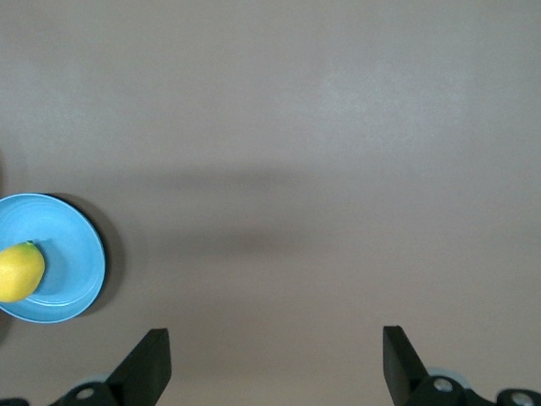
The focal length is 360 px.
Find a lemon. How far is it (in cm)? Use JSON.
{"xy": [19, 271], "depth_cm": 48.6}
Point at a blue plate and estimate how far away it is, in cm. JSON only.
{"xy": [73, 254], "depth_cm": 53.0}
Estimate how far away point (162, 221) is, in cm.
52.9
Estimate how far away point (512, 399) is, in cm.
9.6
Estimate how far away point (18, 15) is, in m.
0.49
